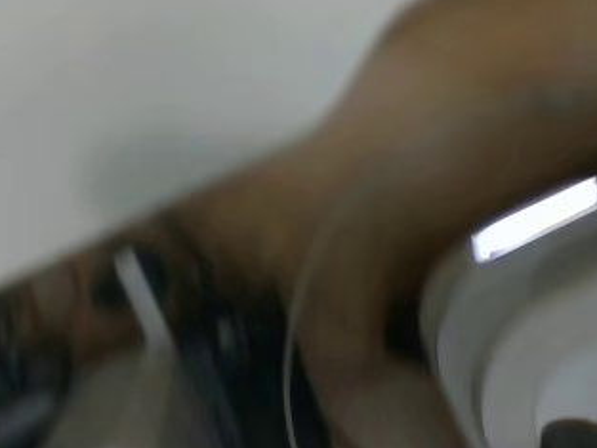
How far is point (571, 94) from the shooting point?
1.881 ft

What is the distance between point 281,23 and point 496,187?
0.780 feet

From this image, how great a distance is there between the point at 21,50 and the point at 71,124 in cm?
2.8

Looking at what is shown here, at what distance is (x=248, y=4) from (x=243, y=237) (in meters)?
0.227

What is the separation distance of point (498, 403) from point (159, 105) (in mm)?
190

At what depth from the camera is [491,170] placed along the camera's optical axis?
1.914ft

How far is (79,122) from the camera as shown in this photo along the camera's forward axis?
0.378 m

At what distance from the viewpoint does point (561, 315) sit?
46.6cm

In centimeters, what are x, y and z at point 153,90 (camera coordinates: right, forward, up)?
(-4.7, 37.8, 4.3)

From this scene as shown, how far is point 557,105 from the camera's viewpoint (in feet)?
1.887

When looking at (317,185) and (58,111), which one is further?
(317,185)

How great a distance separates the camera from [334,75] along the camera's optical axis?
14.92 inches

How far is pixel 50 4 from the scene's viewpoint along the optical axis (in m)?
0.373

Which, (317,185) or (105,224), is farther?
(317,185)

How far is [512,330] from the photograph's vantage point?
466 mm

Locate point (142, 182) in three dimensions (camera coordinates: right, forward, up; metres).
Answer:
(-0.051, 0.380, 0.014)

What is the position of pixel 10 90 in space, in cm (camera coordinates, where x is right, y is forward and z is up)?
(-9.2, 37.6, 4.3)

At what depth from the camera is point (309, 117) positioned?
0.376 metres

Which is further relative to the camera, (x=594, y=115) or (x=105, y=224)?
(x=594, y=115)

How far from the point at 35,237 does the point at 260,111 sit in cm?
8.3
